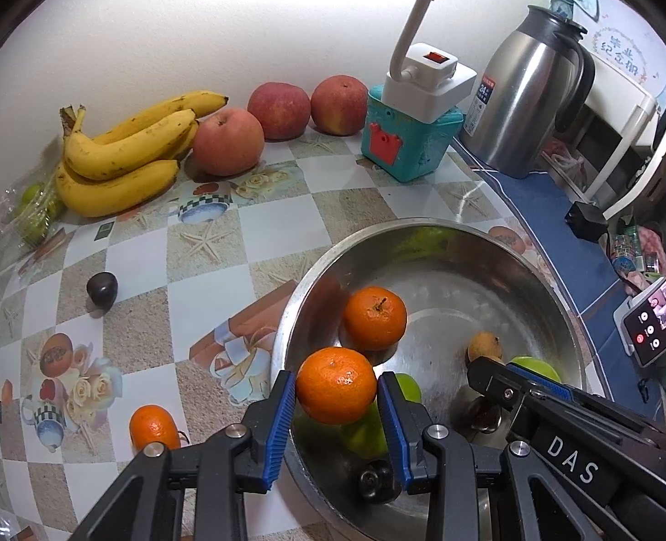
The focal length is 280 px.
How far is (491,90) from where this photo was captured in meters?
0.276

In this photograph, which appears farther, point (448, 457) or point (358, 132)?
point (358, 132)

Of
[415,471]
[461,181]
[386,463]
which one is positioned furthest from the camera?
[461,181]

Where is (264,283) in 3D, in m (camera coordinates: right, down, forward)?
(-0.050, 0.009, 0.199)

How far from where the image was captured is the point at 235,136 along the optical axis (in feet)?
0.743

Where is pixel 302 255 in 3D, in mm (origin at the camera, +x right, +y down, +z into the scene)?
(-24, -11, 215)

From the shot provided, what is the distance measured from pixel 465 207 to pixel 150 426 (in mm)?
326

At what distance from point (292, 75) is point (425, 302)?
33.5cm

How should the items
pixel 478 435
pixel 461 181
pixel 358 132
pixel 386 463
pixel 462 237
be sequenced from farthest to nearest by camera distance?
1. pixel 358 132
2. pixel 461 181
3. pixel 462 237
4. pixel 478 435
5. pixel 386 463

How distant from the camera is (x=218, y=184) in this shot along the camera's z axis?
0.256m

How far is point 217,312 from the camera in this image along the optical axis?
7.21 inches

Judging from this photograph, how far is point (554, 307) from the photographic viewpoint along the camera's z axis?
0.180 m

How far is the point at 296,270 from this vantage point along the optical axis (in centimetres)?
20.9

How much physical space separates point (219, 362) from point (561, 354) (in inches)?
10.37

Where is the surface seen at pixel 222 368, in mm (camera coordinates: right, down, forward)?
(-72, 62, 163)

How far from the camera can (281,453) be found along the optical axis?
0.243ft

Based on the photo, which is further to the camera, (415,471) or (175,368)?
(175,368)

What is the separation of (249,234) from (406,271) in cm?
12.8

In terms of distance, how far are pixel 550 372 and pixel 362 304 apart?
0.481 ft

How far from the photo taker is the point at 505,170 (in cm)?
33.2

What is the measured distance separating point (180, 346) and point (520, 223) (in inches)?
14.35

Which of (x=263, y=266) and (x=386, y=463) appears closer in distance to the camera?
(x=386, y=463)

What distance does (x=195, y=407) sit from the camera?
14.7cm
